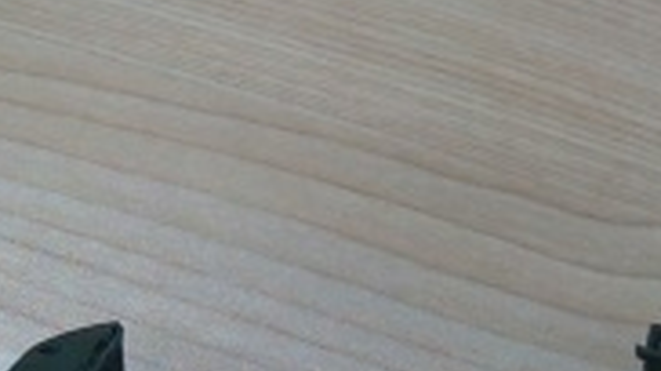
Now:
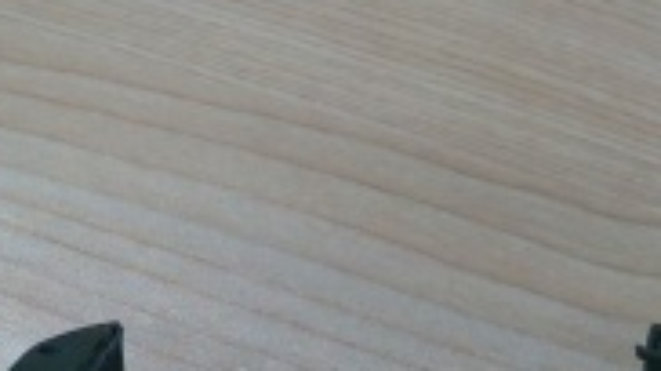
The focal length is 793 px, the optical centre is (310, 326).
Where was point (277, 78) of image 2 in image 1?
[255, 81]
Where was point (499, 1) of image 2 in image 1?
[477, 2]
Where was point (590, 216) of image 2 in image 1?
[568, 216]
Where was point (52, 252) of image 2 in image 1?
[29, 258]
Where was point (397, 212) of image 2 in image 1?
[375, 215]
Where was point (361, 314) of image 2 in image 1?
[339, 317]
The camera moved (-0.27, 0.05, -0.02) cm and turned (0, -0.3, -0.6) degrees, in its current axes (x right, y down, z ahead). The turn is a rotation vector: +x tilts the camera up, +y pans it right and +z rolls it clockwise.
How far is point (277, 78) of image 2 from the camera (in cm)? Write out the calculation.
In image 1: (255, 81)
Lens distortion: small
Corrected for the turn = (255, 81) rotated by (0, 0.3, 0.6) degrees = (262, 81)
Shift in x = 262 - 277 = -15 px
Pixels from centre = 262 - 310 = -48 px
Depth = (focal length × move right - pixels from centre × move ahead) / shift = (793 × (-0.27) - (-48) × (-0.02)) / (-15) = (-214.11 - 0.96) / (-15) = -215.07 / (-15) = 14.3 cm
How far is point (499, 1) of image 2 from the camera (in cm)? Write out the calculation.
In image 1: (477, 2)
Lens distortion: small
Corrected for the turn = (477, 2) rotated by (0, 0.3, 0.6) degrees = (485, 3)
Shift in x = 485 - 499 = -14 px
Pixels from centre = 485 - 310 = 175 px
Depth = (focal length × move right - pixels from centre × move ahead) / shift = (793 × (-0.27) - 175 × (-0.02)) / (-14) = (-214.11 - (-3.5)) / (-14) = -210.61 / (-14) = 15.0 cm
